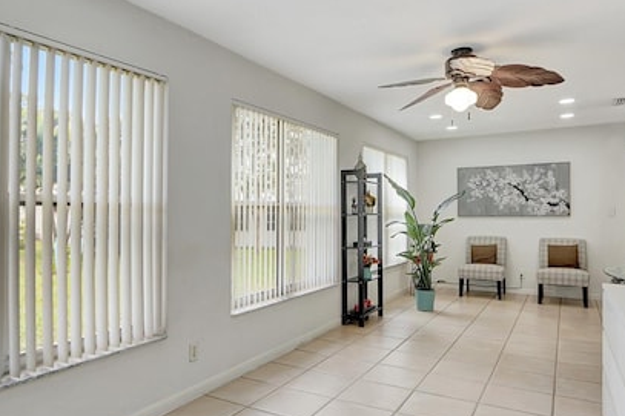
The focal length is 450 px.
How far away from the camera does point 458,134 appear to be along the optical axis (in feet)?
24.0

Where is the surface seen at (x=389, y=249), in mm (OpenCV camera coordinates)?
(1128, 633, 6892)

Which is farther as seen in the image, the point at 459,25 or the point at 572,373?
the point at 572,373

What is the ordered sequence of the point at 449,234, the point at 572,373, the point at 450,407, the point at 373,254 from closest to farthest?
the point at 450,407, the point at 572,373, the point at 373,254, the point at 449,234

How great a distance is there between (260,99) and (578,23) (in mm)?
2275

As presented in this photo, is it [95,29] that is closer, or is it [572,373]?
[95,29]

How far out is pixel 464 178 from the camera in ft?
24.9

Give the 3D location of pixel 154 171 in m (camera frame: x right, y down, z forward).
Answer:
(-0.98, -0.22, 2.75)

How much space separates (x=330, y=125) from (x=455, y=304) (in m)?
3.16

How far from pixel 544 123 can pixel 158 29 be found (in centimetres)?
547

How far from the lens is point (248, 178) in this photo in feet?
12.1

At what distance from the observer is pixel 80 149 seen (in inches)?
90.3

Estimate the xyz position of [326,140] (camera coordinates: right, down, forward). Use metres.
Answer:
(0.13, -0.72, 4.96)

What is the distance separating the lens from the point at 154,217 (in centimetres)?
274

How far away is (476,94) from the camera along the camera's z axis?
11.6ft

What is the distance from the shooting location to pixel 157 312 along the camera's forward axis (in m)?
2.78

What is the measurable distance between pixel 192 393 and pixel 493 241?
5548 mm

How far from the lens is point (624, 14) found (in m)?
2.99

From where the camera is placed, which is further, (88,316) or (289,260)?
(289,260)

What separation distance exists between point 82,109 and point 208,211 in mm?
1145

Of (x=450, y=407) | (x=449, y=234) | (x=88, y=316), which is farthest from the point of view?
(x=449, y=234)

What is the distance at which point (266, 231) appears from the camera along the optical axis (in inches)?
155

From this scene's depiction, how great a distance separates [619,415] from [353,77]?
10.3 ft
